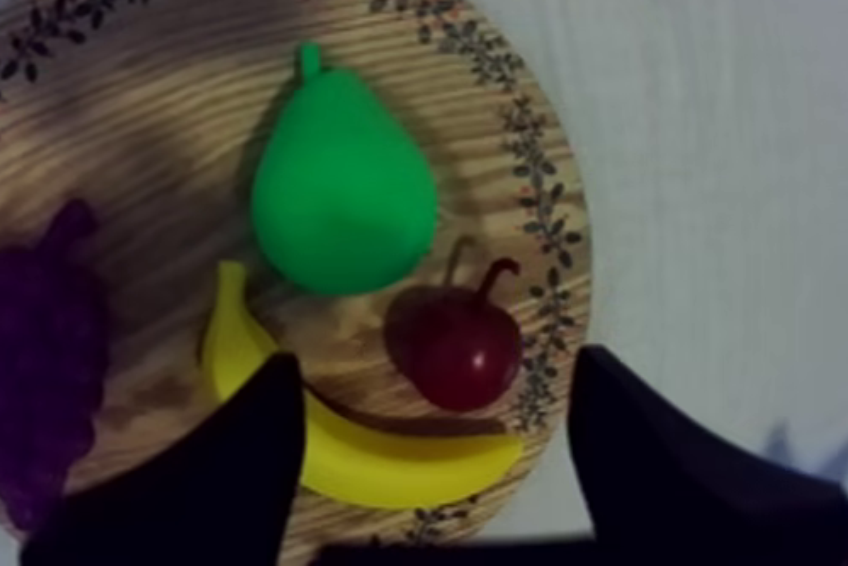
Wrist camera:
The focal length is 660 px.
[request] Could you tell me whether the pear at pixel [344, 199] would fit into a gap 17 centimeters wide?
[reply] yes
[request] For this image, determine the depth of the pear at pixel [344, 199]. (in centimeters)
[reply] 23.0 centimeters
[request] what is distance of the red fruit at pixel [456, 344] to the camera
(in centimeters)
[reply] 27.1 centimeters
